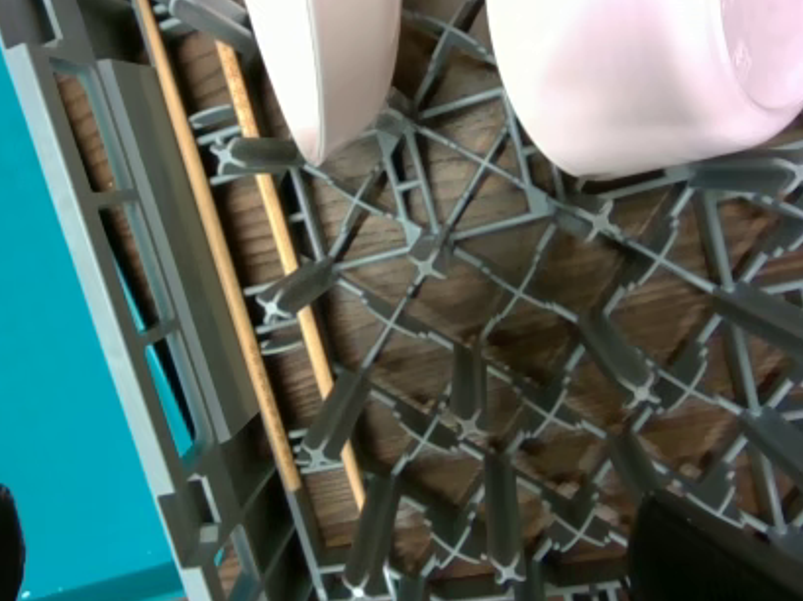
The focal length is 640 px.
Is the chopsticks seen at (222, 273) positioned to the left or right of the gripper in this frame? That's left.
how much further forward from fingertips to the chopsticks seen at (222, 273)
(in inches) Approximately 7.6 in.
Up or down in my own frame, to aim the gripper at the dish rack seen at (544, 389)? In the gripper's frame, pointing straight at the dish rack seen at (544, 389) requires the gripper to move down.
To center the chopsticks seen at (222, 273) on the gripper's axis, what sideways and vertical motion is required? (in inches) Shift 1.8 in to the left and 1.7 in down.
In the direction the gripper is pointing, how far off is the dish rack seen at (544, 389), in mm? Something like 163 mm.
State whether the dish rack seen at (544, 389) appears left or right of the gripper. Right.
